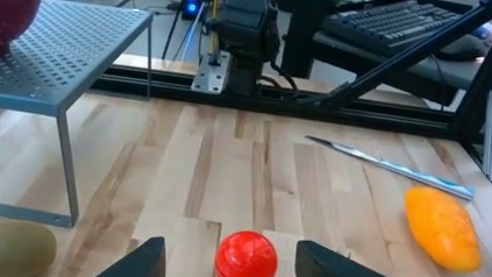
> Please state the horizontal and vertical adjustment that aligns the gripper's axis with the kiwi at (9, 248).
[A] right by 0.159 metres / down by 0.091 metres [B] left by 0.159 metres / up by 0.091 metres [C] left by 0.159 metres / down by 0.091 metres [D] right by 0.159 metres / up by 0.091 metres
[C]
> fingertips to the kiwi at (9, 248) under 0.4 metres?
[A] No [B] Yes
[B]
